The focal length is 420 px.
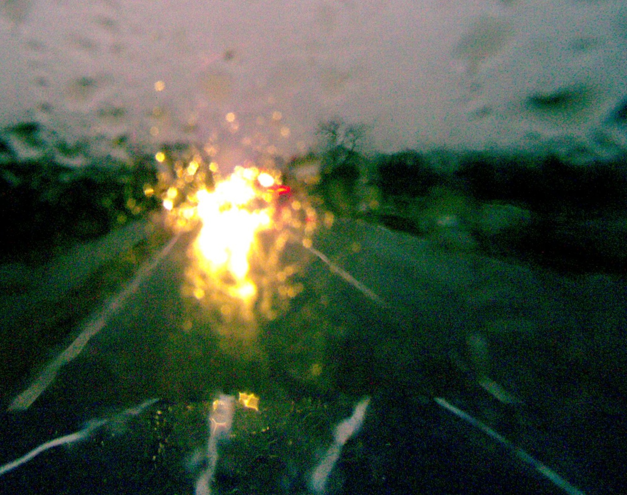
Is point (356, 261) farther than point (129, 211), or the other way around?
point (129, 211)

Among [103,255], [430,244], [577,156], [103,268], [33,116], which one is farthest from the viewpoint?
[33,116]

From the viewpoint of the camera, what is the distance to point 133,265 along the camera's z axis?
29.2 ft

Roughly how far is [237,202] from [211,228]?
9841 millimetres

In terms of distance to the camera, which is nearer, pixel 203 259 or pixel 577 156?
pixel 203 259

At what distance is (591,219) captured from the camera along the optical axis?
1258cm

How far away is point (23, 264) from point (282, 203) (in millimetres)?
22579

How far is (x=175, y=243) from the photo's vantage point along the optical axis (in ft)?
38.0

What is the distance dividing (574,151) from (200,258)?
2397 inches

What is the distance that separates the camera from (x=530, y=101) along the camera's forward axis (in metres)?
2.14

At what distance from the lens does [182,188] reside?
57.0 meters

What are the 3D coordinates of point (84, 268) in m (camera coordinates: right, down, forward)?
(-5.22, 0.55, 8.74)

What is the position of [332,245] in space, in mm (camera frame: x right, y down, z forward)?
(352, -82, 11633)

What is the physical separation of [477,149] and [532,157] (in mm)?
14503

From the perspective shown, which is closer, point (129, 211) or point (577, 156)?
point (129, 211)

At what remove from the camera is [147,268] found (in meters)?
7.98

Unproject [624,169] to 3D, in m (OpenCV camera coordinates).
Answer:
(27.80, -7.62, 45.04)

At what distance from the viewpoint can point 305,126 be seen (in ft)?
7.27

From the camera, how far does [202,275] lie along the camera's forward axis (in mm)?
7532

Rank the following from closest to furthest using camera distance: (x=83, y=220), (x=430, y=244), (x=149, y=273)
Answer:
(x=149, y=273), (x=430, y=244), (x=83, y=220)

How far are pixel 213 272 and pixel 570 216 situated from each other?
10.4m

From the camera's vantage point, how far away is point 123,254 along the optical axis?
10.6 metres

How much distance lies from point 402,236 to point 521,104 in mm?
12907
